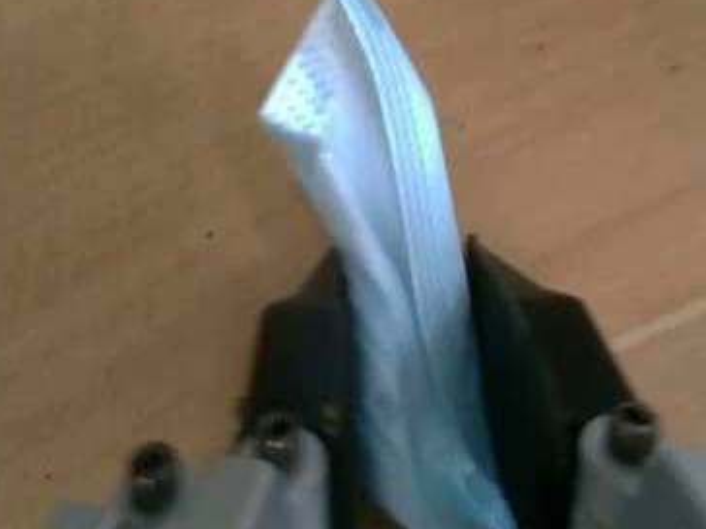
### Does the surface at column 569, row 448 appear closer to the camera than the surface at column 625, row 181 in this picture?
yes

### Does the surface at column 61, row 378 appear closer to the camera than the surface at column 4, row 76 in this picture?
yes

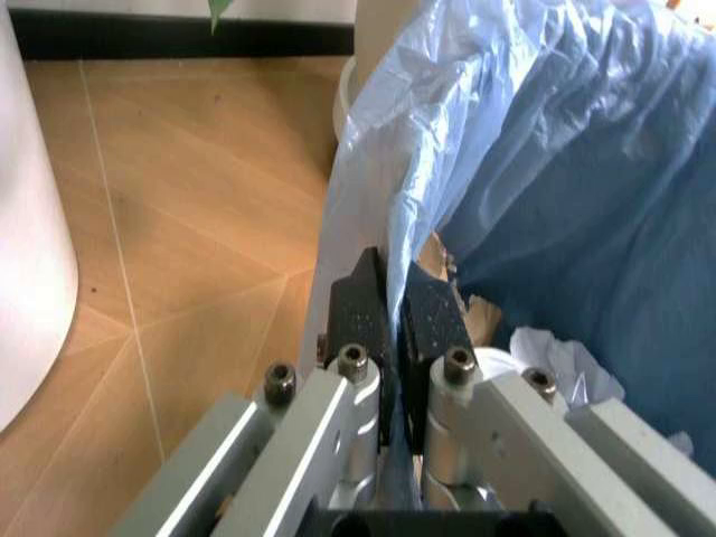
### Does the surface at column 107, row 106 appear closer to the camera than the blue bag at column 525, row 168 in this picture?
no

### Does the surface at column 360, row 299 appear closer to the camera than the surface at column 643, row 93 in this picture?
yes

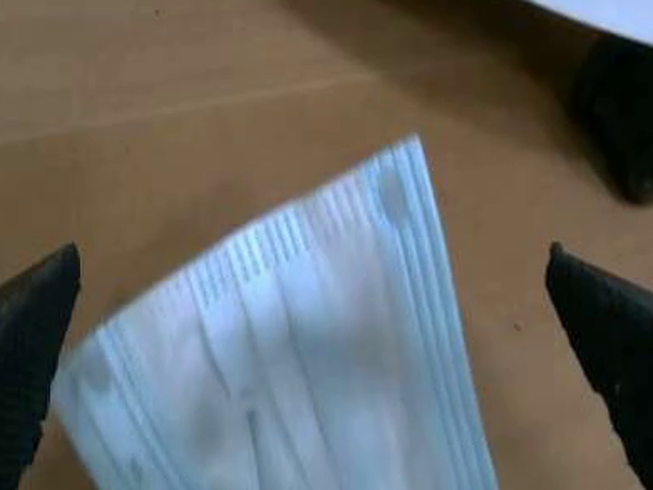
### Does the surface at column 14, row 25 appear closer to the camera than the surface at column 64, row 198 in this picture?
no

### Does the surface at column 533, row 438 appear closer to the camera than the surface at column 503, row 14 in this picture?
yes

